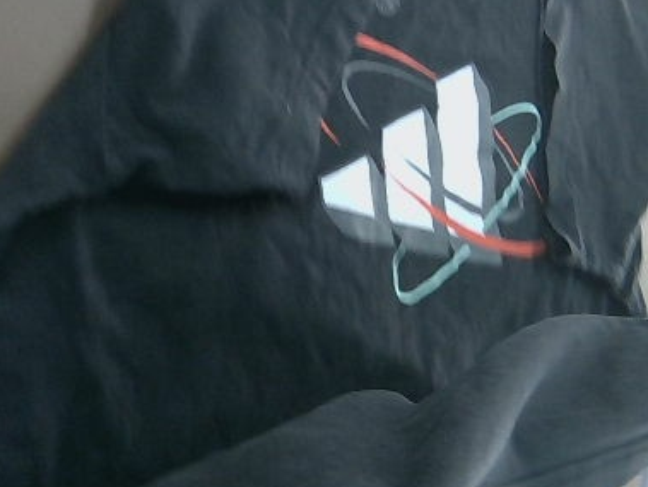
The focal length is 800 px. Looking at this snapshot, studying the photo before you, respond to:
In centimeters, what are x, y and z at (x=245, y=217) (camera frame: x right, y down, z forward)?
(-3.8, -1.2, 38.2)

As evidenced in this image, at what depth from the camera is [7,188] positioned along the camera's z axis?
0.30 m

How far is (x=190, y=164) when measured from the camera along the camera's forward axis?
354mm

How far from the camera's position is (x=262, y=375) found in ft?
1.32

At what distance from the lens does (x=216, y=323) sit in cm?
38.0

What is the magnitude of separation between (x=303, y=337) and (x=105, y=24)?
187mm

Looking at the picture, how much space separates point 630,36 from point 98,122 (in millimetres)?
409

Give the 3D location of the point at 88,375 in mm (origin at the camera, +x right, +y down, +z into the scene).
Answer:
(-101, 57, 339)

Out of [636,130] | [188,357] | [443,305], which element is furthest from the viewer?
[636,130]

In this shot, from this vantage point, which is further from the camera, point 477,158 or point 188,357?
point 477,158

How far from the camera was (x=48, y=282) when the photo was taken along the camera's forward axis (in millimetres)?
321

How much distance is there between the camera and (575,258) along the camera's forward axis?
1.895 ft

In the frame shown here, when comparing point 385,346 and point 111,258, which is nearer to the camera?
point 111,258

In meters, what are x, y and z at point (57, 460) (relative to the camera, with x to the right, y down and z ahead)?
(-0.113, 0.092, 0.334)

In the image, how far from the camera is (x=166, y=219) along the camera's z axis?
353 mm

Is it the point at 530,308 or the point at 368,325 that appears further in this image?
the point at 530,308

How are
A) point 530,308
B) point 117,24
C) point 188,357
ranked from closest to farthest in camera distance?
point 117,24 → point 188,357 → point 530,308

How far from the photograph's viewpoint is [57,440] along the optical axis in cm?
33.3

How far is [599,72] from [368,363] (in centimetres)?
26.7

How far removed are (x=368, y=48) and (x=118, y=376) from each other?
8.31 inches

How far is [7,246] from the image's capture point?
0.31 m

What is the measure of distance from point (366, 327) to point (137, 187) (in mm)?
166

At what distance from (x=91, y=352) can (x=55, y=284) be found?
0.04 meters
